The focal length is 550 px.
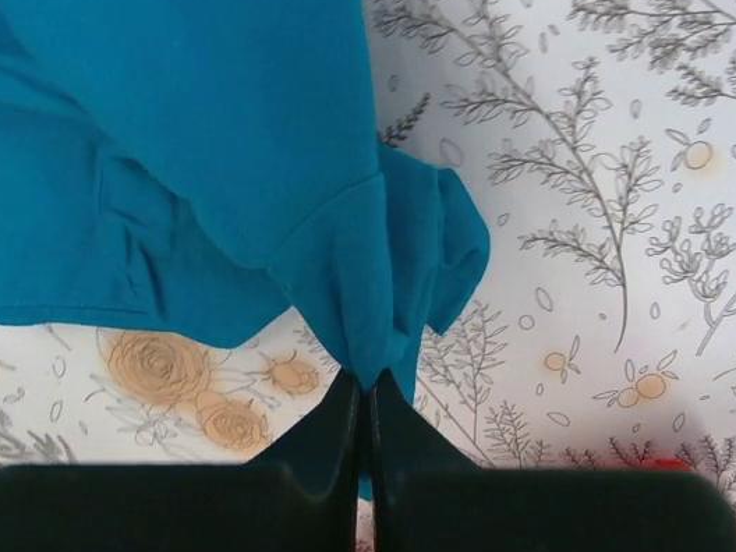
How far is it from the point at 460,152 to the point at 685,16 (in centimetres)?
7.7

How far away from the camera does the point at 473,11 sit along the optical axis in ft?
0.552

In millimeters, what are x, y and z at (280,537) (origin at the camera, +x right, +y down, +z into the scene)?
(-6, 18, 37)

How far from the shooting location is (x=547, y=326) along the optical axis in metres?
0.212

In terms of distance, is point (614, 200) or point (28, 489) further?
point (614, 200)

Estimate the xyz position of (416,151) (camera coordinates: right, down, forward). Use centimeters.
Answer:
(1.6, -4.2, 18.6)

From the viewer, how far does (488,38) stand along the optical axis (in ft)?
0.561

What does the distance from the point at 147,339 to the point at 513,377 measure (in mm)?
150

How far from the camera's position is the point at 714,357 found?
214 mm

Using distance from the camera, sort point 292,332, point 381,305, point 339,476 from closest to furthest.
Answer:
point 339,476 < point 381,305 < point 292,332

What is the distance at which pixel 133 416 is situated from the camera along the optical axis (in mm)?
239

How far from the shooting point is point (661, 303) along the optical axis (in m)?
0.205

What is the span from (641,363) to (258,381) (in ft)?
0.514

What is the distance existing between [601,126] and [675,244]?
0.053 m

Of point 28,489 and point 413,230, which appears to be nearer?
point 28,489

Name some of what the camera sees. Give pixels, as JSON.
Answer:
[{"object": "teal-blue shirt", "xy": [176, 126]}]

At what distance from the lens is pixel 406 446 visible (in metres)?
0.086

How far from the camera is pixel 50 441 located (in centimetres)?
24.7
